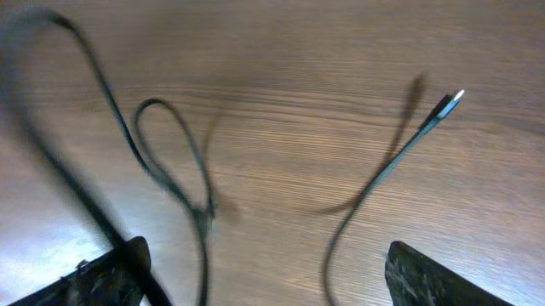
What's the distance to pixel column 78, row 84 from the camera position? Estimated at 40.7 cm.
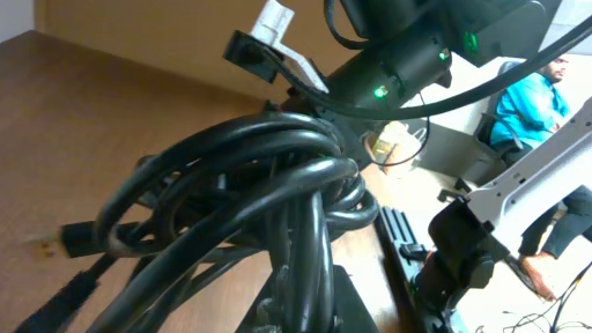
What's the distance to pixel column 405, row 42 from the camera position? Estimated at 27.2 cm.
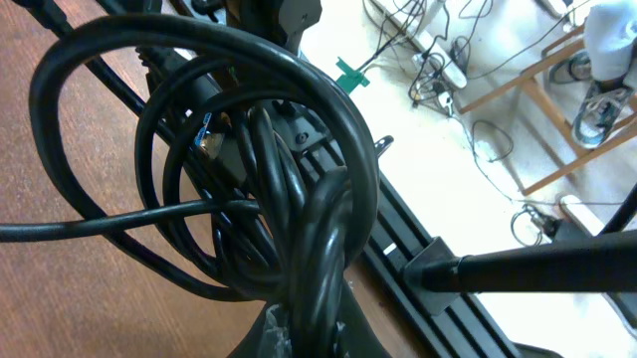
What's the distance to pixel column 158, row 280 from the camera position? Estimated at 24.8 cm.
